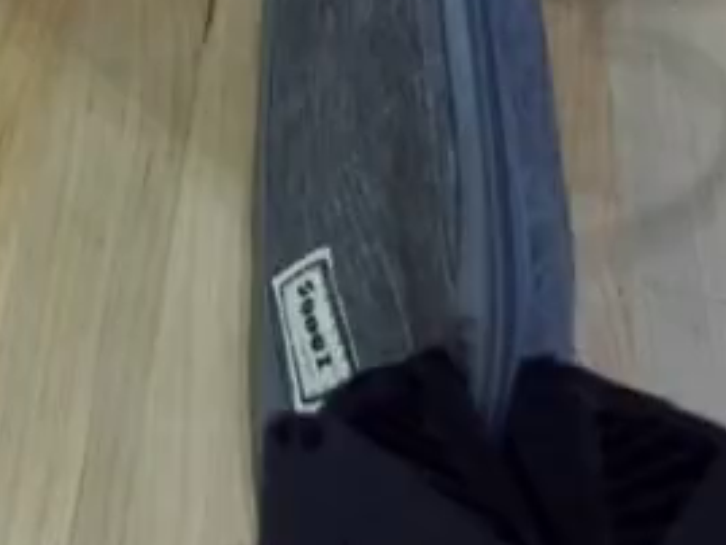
In camera coordinates, pixel column 635, row 160 has a depth of 32.5 cm.
Of the pair pixel column 222, row 63 and pixel column 500, row 311, the one farther out is pixel column 222, row 63.
In this image, the depth of pixel column 673, row 284 is roughly 30.4 cm.
The distance of pixel column 500, row 311 from pixel column 222, row 63 is about 16.8 cm.
The z-distance from the camera to pixel column 640, row 198 is 31.8 cm.
The range from the camera to pixel column 39, row 165 is 30.0 cm.
Taking depth into account, pixel column 673, row 284 and pixel column 676, row 349 are 2.1 cm apart.
In camera coordinates, pixel column 676, row 349 has a depth of 29.3 cm.
